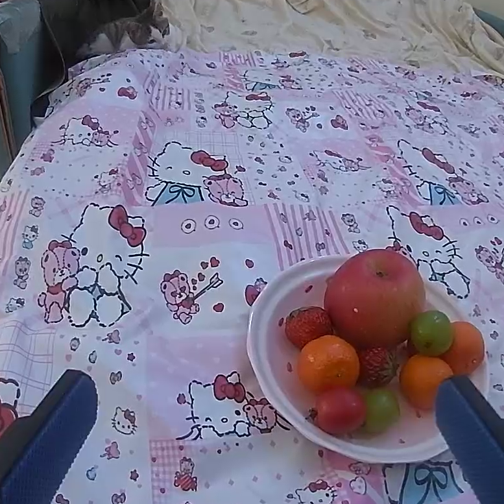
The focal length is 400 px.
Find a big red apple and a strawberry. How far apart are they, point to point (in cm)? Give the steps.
Big red apple: at (372, 300), depth ≈ 28.2 cm
Strawberry: at (307, 324), depth ≈ 29.6 cm
Difference in the image plane ≈ 5.0 cm
Depth difference = 29.6 - 28.2 = 1.4 cm
Straight-line distance = sqrt(difference in the image plane^2 + depth difference^2) = sqrt(5.0^2 + 1.4^2) = 5.2 cm
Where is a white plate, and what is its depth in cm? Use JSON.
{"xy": [411, 440], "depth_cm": 24.7}
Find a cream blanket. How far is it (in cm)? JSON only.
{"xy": [404, 16], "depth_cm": 123.1}
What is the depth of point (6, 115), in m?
0.430
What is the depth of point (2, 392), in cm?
21.4
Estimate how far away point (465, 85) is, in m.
0.857
